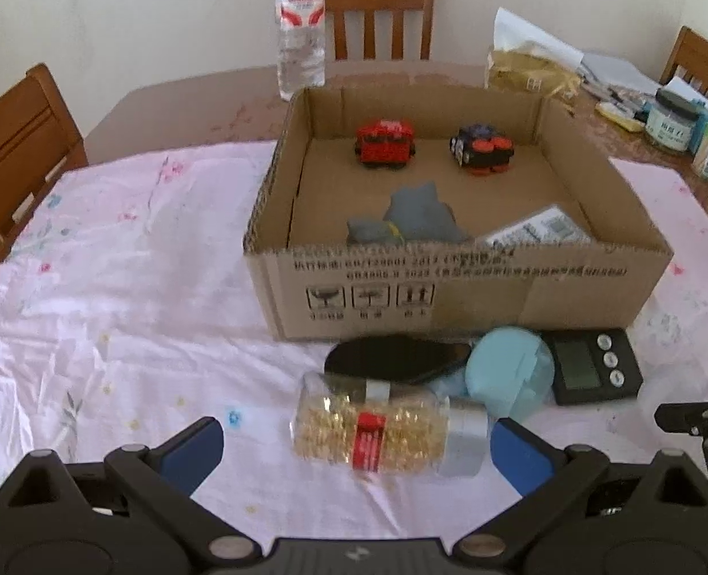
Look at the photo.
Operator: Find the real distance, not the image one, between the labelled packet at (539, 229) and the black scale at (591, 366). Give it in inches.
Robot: Roughly 4.2 in in a straight line.
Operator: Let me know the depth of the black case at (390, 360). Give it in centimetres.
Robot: Estimated at 24.0 cm.
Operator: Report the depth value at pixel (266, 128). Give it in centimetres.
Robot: It's 46.5 cm away.
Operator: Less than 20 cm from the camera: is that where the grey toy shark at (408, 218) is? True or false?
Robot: false
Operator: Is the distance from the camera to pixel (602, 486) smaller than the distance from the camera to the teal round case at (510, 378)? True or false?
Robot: true
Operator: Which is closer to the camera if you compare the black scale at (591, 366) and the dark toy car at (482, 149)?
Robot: The black scale is closer to the camera.
